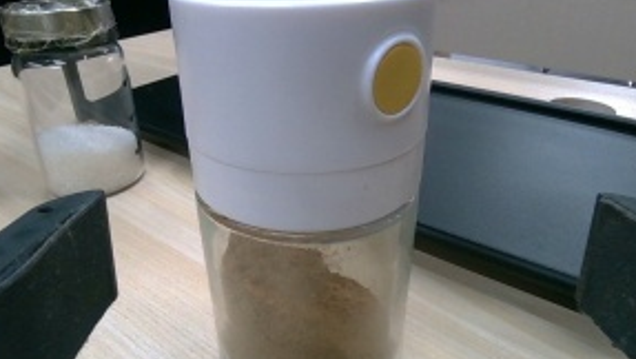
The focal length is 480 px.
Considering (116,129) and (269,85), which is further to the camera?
(116,129)

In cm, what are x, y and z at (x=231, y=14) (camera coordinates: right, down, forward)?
(-1.8, -3.4, 9.8)

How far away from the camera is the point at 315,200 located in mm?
116

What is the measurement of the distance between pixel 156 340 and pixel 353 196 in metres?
0.13

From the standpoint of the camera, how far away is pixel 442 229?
0.25 m

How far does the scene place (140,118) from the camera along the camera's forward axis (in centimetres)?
38.3

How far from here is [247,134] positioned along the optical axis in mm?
109

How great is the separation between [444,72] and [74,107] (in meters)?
0.37

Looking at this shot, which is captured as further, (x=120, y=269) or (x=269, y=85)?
(x=120, y=269)

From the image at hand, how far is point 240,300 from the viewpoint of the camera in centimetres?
13.8

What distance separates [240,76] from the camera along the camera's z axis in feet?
0.34

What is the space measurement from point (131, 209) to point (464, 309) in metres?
0.20

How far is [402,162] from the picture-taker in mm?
121

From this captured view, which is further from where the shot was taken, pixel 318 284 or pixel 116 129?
pixel 116 129

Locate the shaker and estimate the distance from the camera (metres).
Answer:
(306, 182), 0.113 metres

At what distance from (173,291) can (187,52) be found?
0.15 m

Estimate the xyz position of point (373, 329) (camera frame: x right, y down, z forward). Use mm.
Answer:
(16, 44, 144)

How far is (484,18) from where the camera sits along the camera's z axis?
64.10 inches
